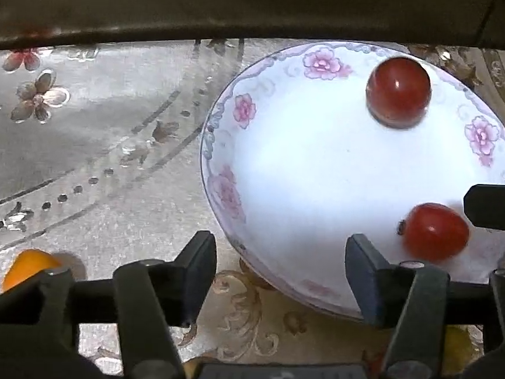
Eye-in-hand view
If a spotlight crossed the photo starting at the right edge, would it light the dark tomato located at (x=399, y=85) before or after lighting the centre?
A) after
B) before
B)
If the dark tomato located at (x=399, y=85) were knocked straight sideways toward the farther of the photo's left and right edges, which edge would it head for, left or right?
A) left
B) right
A)
